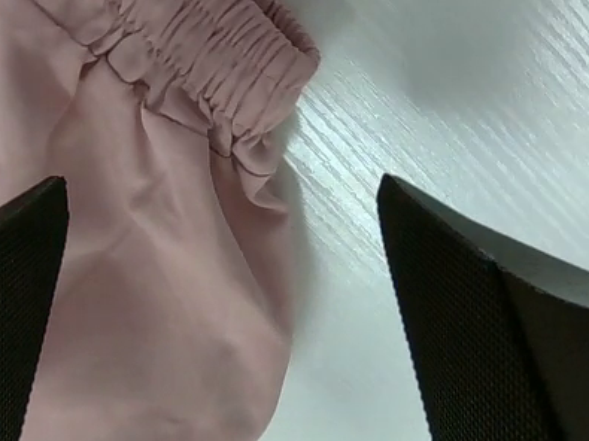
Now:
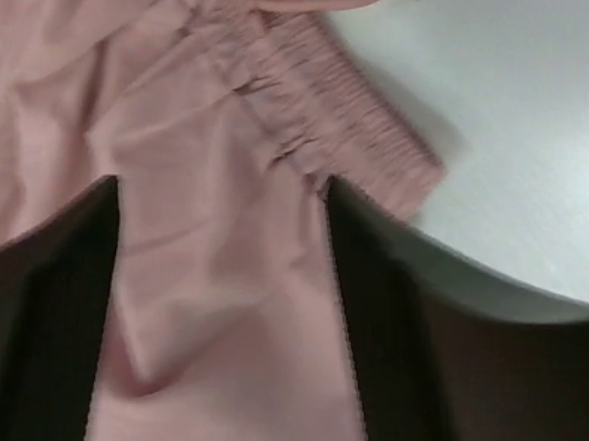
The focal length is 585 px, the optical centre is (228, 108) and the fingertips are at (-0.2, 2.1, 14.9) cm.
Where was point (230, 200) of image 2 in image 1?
[28, 136]
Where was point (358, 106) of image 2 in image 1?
out of view
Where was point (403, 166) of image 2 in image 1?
[261, 58]
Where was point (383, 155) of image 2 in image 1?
[232, 45]
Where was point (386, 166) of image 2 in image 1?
[239, 60]
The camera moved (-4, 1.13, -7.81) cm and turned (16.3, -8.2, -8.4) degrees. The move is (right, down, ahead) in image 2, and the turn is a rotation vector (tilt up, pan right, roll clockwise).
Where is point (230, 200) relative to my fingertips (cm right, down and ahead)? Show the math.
Match in image 1: (28, 136)
Lens distortion: small
Without the rotation = (28, 136) rotated by (-16.3, 8.2, 8.4) degrees = (96, 280)
Shift in x = 96 - 230 = -134 px
Pixels from centre = 96 - 228 = -132 px
Depth = (focal length * move right - pixels from centre * move ahead) / shift = (585 * (-4) - (-132) * (-7.81)) / (-134) = (-2340 - 1030.92) / (-134) = -3370.92 / (-134) = 25.2 cm
Right of the camera = (x - centre x) * depth / focal length = (230 - 228) * 25.2 / 585 = 0.1 cm
Down from the camera = (y - centre y) * depth / focal length = (200 - 108) * 25.2 / 585 = 4.0 cm
Offset = (right, down, depth) - fingertips = (0.1, 4.0, 25.2) - (-0.2, 2.1, 14.9) = (0.3, 1.9, 10.3) cm
Would the fingertips close on that exact spot? no
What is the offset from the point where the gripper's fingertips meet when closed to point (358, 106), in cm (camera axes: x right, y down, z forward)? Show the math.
Match in image 1: out of view, so can't triangulate
Estimated depth ≈ 24.9 cm
Right of the camera = (x - centre x) * depth / focal length = (358 - 228) * 24.9 / 585 = 5.5 cm
Down from the camera = (y - centre y) * depth / focal length = (106 - 108) * 24.9 / 585 = -0.1 cm
Offset = (right, down, depth) - fingertips = (5.5, -0.1, 24.9) - (-0.2, 2.1, 14.9) = (5.7, -2.2, 10.0) cm
Would the fingertips close on that exact spot? no
